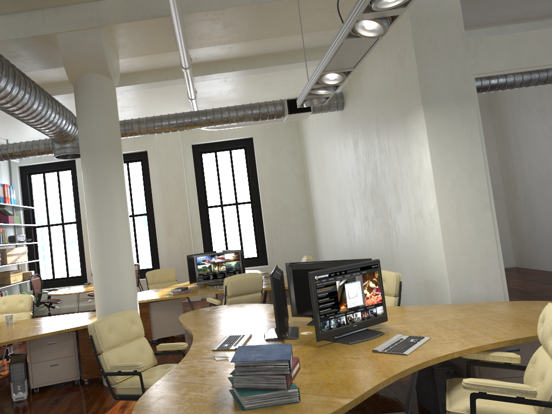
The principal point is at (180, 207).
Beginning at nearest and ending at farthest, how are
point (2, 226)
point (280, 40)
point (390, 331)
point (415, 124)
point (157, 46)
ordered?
1. point (390, 331)
2. point (415, 124)
3. point (157, 46)
4. point (280, 40)
5. point (2, 226)

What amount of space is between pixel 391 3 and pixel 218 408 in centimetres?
250

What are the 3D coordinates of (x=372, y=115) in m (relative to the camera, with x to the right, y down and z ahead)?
(2.70, -1.29, 6.70)

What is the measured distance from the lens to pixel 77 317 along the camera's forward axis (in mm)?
6257

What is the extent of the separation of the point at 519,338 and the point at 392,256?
11.4 ft

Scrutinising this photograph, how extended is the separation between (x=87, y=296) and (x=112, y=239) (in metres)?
7.13

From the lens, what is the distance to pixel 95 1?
18.0ft

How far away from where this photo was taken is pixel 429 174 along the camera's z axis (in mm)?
5182

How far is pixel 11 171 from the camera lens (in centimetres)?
1263

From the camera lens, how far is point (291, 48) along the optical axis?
7683 millimetres

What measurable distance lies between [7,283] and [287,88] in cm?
740

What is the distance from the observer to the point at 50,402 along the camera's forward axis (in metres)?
5.23

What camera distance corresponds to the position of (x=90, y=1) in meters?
5.49

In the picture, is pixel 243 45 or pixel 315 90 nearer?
pixel 315 90

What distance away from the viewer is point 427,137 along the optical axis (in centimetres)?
513

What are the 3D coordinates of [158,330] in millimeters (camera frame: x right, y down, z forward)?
(-354, 1966, 7597)

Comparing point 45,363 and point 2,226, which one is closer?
point 45,363

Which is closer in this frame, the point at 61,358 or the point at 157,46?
the point at 61,358

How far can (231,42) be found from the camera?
6.37m

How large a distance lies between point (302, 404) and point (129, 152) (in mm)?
10605

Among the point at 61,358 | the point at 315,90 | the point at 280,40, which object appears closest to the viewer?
the point at 315,90

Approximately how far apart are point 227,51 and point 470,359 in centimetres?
550

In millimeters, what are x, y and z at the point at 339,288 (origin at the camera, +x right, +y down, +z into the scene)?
(1206, 616, 3629)
